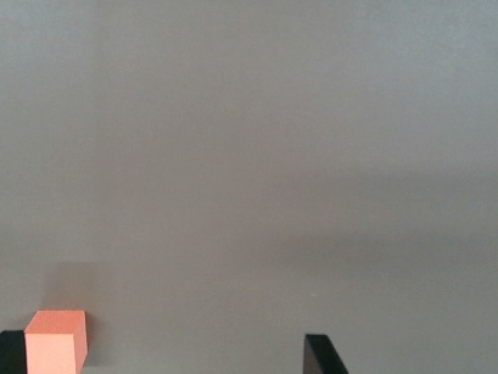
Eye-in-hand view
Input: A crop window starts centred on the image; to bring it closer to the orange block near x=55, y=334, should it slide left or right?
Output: Left
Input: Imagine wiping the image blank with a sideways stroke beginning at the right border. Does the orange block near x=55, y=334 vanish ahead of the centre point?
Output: No
